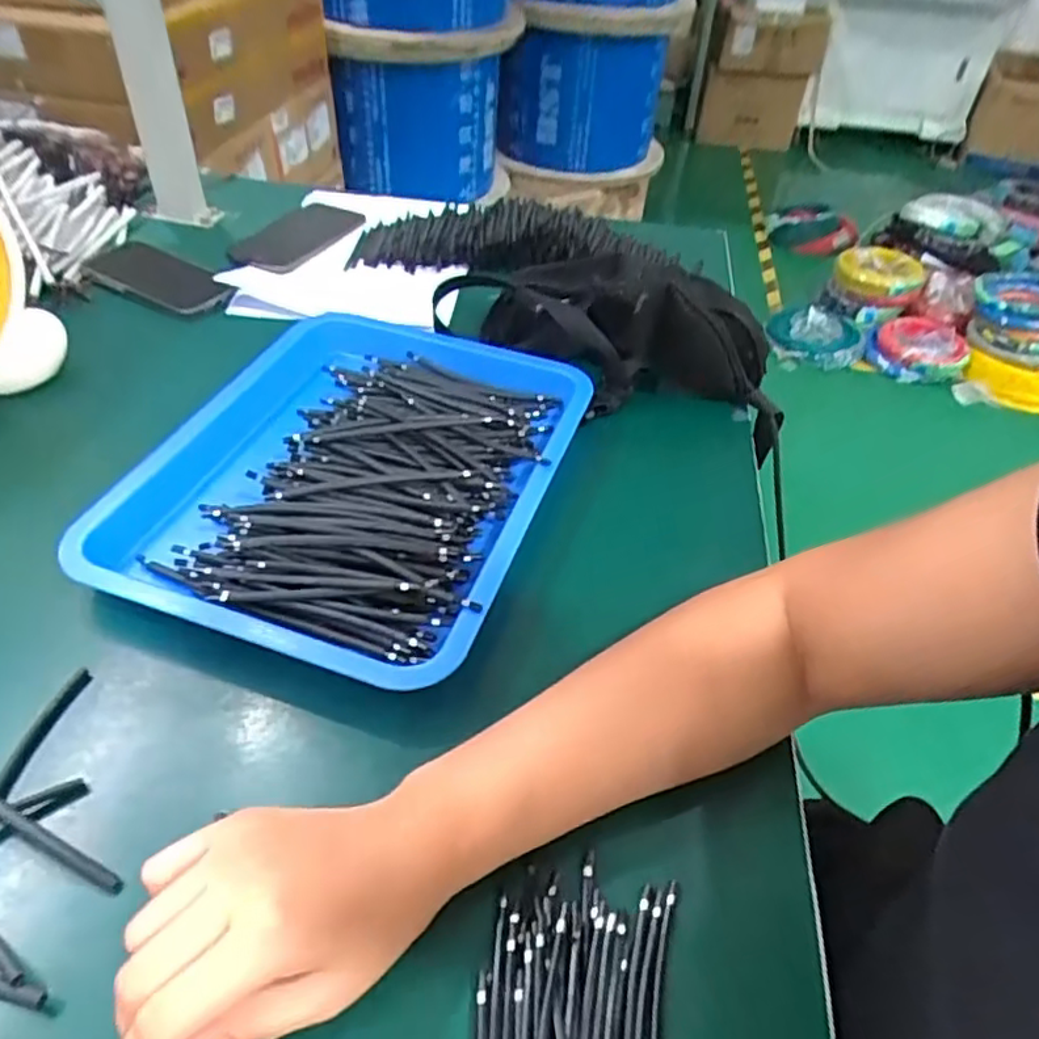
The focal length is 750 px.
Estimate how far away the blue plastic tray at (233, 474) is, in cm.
54.1
